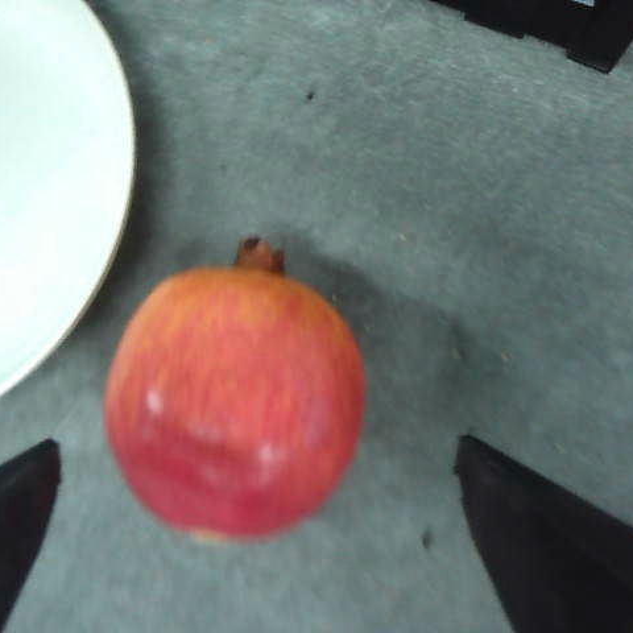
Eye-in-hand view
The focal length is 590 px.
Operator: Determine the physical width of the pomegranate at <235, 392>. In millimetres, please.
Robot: 73 millimeters
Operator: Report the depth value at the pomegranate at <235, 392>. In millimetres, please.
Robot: 144 millimeters
